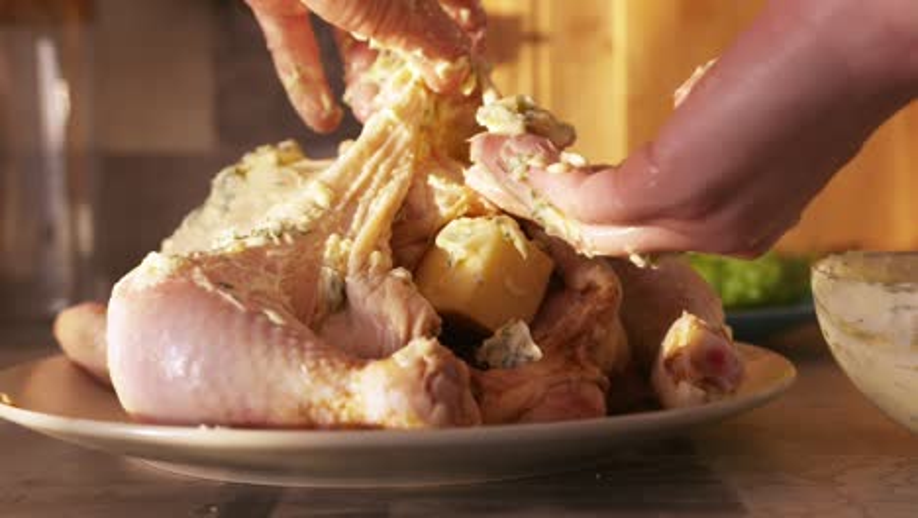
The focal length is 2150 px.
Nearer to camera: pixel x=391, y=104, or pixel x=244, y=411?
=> pixel x=244, y=411
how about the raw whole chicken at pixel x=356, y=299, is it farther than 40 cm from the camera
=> yes
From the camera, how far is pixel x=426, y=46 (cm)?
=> 89.1 cm
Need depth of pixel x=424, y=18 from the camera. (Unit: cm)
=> 88.7 cm
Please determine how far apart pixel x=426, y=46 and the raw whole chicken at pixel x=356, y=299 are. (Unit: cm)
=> 12.3 cm
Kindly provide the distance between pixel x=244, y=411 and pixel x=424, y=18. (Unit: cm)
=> 19.8 cm
